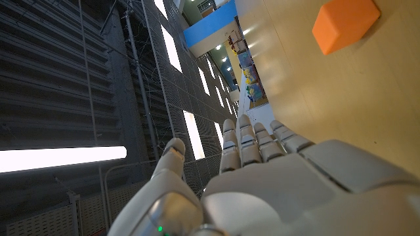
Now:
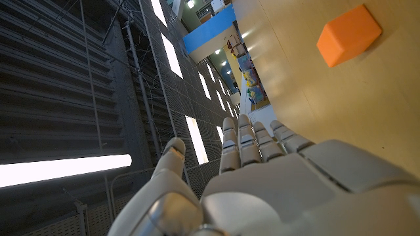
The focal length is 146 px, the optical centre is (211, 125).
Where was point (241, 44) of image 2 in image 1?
[242, 41]
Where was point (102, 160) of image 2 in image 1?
[97, 151]
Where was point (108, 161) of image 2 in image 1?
[103, 152]
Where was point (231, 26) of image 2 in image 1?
[233, 21]
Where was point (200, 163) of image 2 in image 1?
[196, 158]
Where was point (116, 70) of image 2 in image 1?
[114, 61]
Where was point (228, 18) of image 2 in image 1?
[229, 12]
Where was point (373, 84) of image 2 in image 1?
[368, 74]
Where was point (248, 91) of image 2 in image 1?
[247, 88]
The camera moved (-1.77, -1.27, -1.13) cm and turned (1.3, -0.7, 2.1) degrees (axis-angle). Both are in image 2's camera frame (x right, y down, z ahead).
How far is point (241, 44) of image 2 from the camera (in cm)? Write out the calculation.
In image 1: (242, 41)
Lens distortion: small, but non-square pixels can throw off triangulation
Depth by eye ~ 550.2 cm
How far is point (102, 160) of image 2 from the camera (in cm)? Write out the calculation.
In image 1: (97, 151)
Lens distortion: small
With the camera's turn undone = (97, 151) rotated by (-1.3, 0.7, -2.1) degrees = (100, 158)
Parallax in x = 100 - 102 = -2 px, too small to triangulate
Depth by eye ~ 153.1 cm
